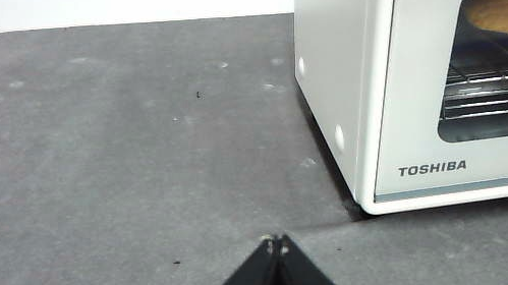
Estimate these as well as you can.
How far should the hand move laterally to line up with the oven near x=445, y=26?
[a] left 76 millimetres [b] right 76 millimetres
[b] right 76 millimetres
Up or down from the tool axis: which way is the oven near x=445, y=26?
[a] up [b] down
[a] up
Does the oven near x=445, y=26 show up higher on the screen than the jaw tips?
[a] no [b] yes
[b] yes
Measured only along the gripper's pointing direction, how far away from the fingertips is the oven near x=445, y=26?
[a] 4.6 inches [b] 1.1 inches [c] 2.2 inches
[a] 4.6 inches
